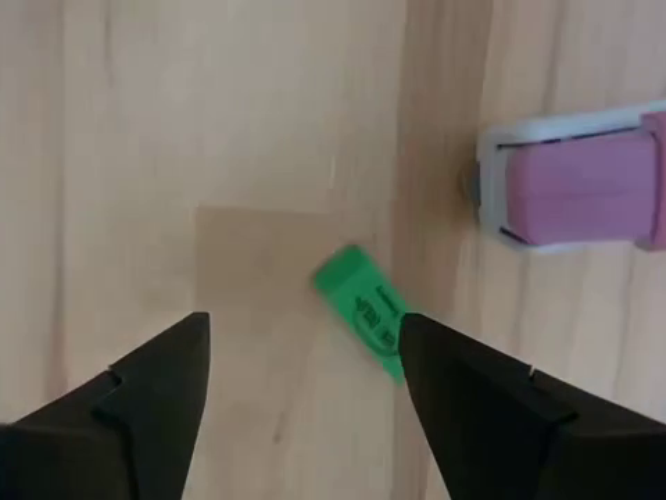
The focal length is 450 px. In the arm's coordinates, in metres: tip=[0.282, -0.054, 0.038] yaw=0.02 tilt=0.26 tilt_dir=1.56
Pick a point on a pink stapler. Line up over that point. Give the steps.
Pink stapler: at (605, 175)
Going straight down, the gripper lands at: (297, 291)
Error right in the image ≈ 0.072 m
Error up in the image ≈ 0.038 m
Image right, in the arm's axes = (cos(yaw), sin(yaw)) = (cos(0.02), sin(0.02)) = (1.000, 0.020)
Image up, in the arm's axes = (-sin(yaw), cos(yaw)) = (-0.020, 1.000)
Move = error right × image right + error up × image up = 0.072 × (1.000, 0.020) + 0.038 × (-0.020, 1.000) = (0.071, 0.039) m
Target = tip + move = (0.282, -0.054) + (0.071, 0.039) = (0.353, -0.015) m
Length of the move = √(0.071² + 0.039²) = 0.081 m
Lined up before the move (within 0.02 m)? 0.081 ≥ 0.02, so no
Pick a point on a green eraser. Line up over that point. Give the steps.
Green eraser: at (362, 309)
Going straight down, the gripper lands at: (297, 291)
Error right in the image ≈ 0.023 m
Error up in the image ≈ -0.005 m
Image right, in the arm's axes = (cos(yaw), sin(yaw)) = (cos(0.02), sin(0.02)) = (1.000, 0.020)
Image up, in the arm's axes = (-sin(yaw), cos(yaw)) = (-0.020, 1.000)
Move = error right × image right + error up × image up = 0.023 × (1.000, 0.020) + (-0.005) × (-0.020, 1.000) = (0.023, -0.005) m
Target = tip + move = (0.282, -0.054) + (0.023, -0.005) = (0.305, -0.059) m
Length of the move = √(0.023² + (-0.005)²) = 0.024 m
Lined up before the move (within 0.02 m)? 0.024 ≥ 0.02, so no
